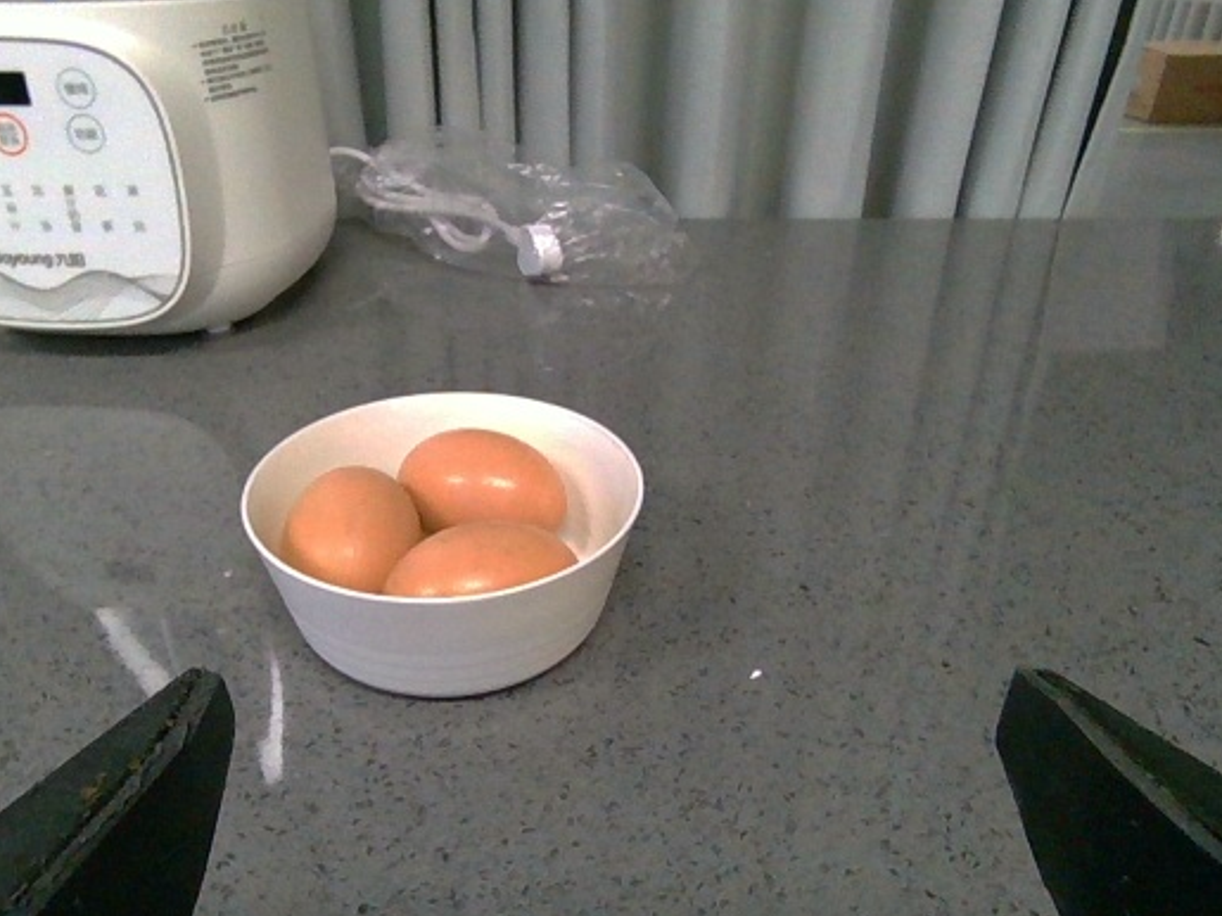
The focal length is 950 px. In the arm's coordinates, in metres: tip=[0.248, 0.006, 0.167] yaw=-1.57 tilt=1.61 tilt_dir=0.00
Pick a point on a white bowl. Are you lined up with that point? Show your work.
White bowl: pixel (475, 644)
Spot straight below the gripper: below the picture
Gap right in the picture ≈ -0.023 m
Gap up in the picture ≈ 0.120 m
Picture right, in the arm's axes = (cos(yaw), sin(yaw)) = (cos(-1.57), sin(-1.57)) = (0.001, -1.000)
Picture up, in the arm's axes = (-sin(yaw), cos(yaw)) = (1.000, 0.001)
Move = gap right × picture right + gap up × picture up = -0.023 × (0.001, -1.000) + 0.120 × (1.000, 0.001) = (0.120, 0.023) m
New position = tip + move = (0.248, 0.006) + (0.120, 0.023) = (0.368, 0.029) m
Distance to move = √(0.120² + 0.023²) = 0.122 m
Lined up (within 0.02 m)? 0.122 ≥ 0.02, so no
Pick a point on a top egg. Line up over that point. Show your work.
Top egg: pixel (463, 473)
Spot straight below the gripper: below the picture
Gap right in the picture ≈ -0.029 m
Gap up in the picture ≈ 0.189 m
Picture right, in the arm's axes = (cos(yaw), sin(yaw)) = (cos(-1.57), sin(-1.57)) = (0.001, -1.000)
Picture up, in the arm's axes = (-sin(yaw), cos(yaw)) = (1.000, 0.001)
Move = gap right × picture right + gap up × picture up = -0.029 × (0.001, -1.000) + 0.189 × (1.000, 0.001) = (0.189, 0.029) m
New position = tip + move = (0.248, 0.006) + (0.189, 0.029) = (0.437, 0.035) m
Distance to move = √(0.189² + 0.029²) = 0.191 m
Lined up before the move (within 0.02 m)? 0.191 ≥ 0.02, so no
